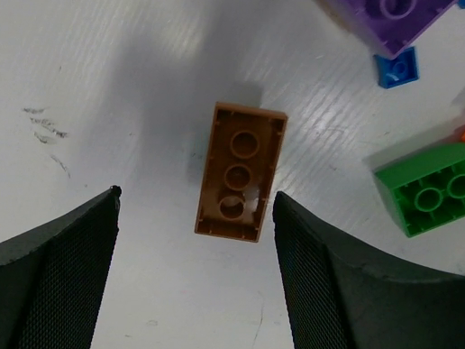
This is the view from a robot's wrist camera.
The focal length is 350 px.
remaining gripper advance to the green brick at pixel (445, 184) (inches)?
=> 0.7
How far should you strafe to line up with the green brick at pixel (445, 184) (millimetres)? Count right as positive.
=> +120
